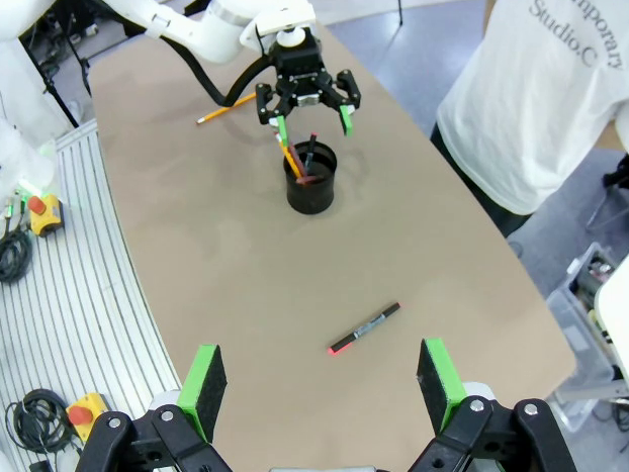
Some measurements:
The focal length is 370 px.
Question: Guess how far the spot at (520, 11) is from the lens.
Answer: The spot at (520, 11) sits about 46.7 cm away.

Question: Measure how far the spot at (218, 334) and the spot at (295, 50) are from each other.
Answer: Just about 44.0 cm.

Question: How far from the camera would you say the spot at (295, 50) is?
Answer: I'd say 47.7 cm.

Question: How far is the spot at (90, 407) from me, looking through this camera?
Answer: Close to 55.6 cm.

